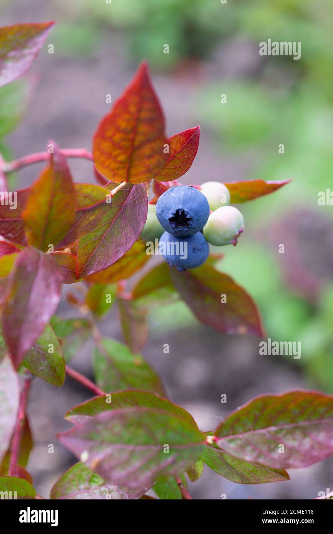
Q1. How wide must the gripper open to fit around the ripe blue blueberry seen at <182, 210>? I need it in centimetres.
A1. 1.5 cm

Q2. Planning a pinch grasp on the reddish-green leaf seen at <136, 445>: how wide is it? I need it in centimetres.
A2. 1.9 cm

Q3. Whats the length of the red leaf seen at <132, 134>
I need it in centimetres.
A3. 3.0 cm

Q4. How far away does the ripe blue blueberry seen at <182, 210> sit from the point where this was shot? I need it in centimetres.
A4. 20.0 cm

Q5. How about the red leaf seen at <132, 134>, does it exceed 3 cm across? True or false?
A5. false

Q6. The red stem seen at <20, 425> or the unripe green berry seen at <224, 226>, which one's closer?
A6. the unripe green berry

